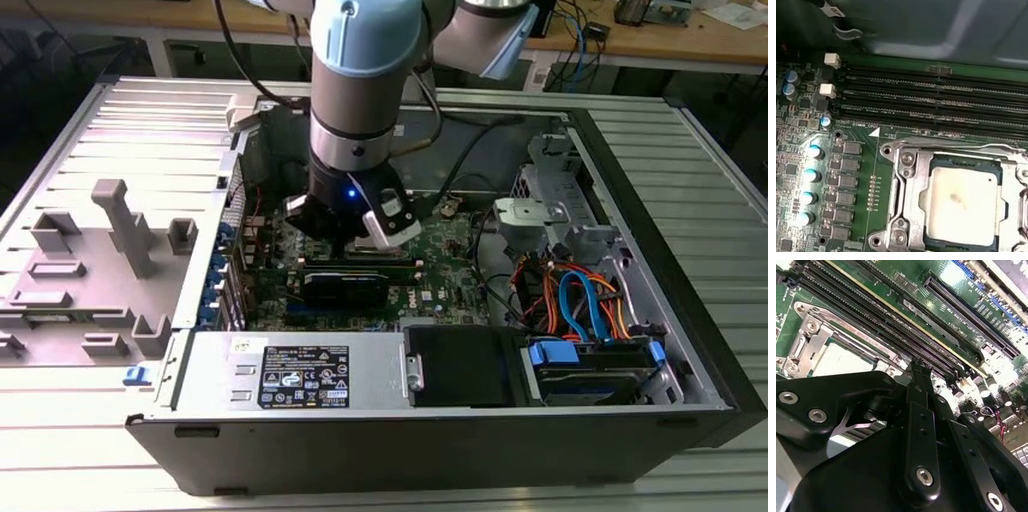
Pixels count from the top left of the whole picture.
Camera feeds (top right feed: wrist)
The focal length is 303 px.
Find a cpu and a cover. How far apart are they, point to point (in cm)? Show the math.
Cpu: pixel (965, 201), depth: about 17.3 cm
Cover: pixel (909, 198), depth: about 17.8 cm
Offset across the image: about 3.1 cm
Depth offset = 17.8 - 17.3 = 0.5 cm
Straight-line distance = sqrt(offset across the image^2 + depth offset^2) = sqrt(3.1^2 + 0.5^2) = 3.1 cm
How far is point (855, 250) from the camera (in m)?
0.180
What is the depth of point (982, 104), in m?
0.190
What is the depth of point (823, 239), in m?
0.182
